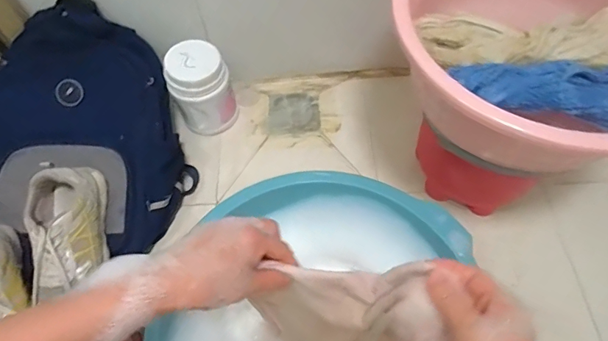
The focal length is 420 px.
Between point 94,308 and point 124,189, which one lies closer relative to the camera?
point 94,308

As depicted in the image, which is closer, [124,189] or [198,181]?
[124,189]

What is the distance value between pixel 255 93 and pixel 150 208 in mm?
333

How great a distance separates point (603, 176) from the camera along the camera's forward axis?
76.8 centimetres

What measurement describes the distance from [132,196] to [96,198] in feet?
0.185

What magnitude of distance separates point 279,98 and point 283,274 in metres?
0.583

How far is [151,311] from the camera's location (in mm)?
290

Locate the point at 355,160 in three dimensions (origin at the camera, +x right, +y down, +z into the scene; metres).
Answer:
(0.100, -0.019, 0.827)

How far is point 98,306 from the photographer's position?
10.84 inches

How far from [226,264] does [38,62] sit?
643 millimetres

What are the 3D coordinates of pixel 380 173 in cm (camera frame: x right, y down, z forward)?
(14.5, 0.5, 80.7)

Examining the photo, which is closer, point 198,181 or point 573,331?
point 573,331

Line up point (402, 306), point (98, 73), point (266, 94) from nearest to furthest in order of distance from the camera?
point (402, 306)
point (98, 73)
point (266, 94)

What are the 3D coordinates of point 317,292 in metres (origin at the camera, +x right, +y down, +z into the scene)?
(0.012, 0.111, 0.387)

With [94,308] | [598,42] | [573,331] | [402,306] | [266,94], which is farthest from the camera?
[266,94]

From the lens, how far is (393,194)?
555mm

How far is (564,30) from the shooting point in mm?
526

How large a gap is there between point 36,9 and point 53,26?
0.123 ft

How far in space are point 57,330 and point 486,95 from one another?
0.463 meters

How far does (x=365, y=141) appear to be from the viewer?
84.1cm

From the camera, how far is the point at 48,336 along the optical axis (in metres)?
0.259

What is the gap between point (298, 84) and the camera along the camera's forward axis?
0.905m

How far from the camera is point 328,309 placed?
39.8 cm
